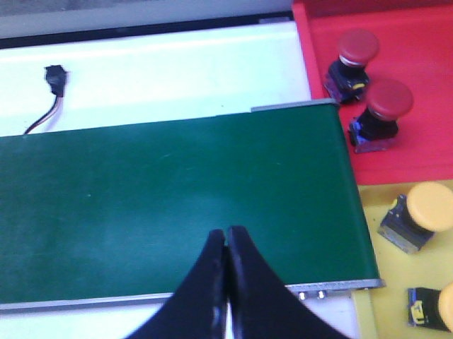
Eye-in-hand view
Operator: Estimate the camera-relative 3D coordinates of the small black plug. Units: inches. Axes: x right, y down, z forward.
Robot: -7.9, -4.1, 16.5
